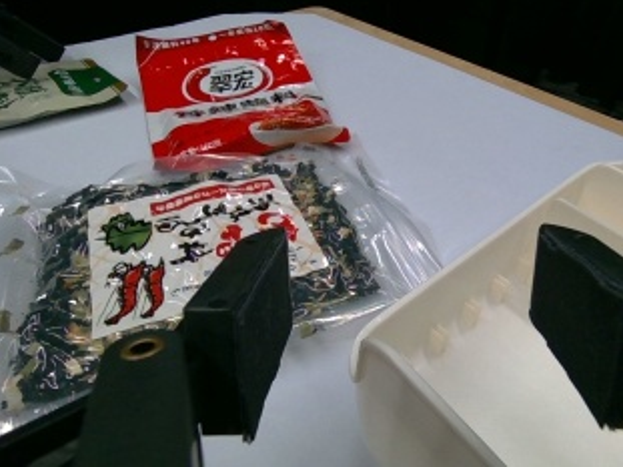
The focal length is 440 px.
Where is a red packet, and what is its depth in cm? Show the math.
Location: (233, 101)
Edges: (146, 102), (313, 81)
Size in the image = sqrt((313 - 146)^2 + (102 - 81)^2) = 168 px
Real size ≈ 15.7 cm
Depth = focal length * real size / size in the image = 440 * 15.7 / 168 = 41.1 cm
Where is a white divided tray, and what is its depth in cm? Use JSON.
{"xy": [469, 397], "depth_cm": 20.0}
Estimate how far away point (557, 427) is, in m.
0.193
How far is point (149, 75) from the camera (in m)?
0.422
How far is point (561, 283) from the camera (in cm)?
8.5
